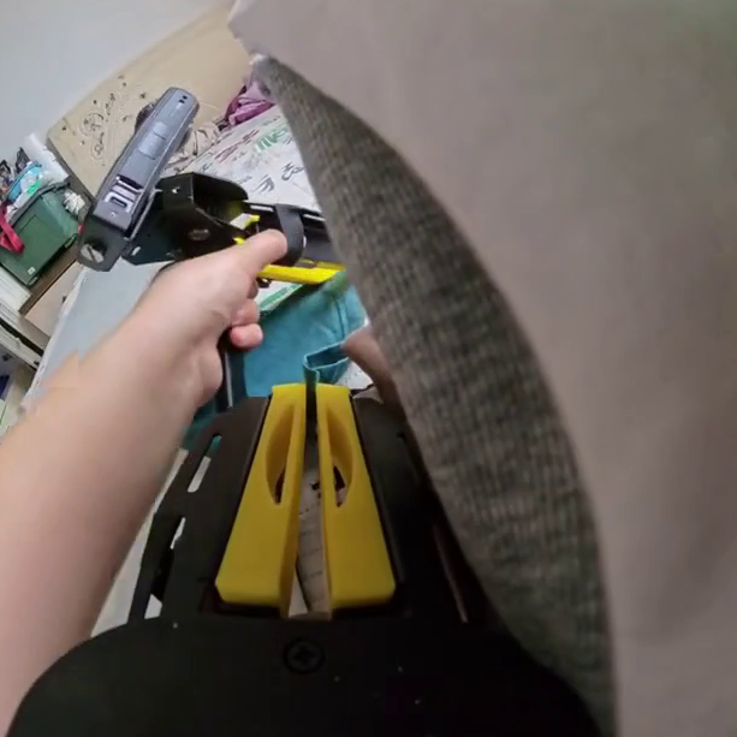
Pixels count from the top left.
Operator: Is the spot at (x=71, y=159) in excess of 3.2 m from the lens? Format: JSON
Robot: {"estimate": false}
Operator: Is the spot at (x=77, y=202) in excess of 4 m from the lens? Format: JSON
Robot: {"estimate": false}
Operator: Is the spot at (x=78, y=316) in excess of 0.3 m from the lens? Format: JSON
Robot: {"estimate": true}
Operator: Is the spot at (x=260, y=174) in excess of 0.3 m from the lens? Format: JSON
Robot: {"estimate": true}
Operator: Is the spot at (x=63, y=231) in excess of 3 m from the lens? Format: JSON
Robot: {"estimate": false}
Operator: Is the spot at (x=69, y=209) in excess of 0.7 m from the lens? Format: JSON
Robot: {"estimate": true}
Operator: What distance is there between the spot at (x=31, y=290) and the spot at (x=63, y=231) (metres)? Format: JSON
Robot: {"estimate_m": 0.44}
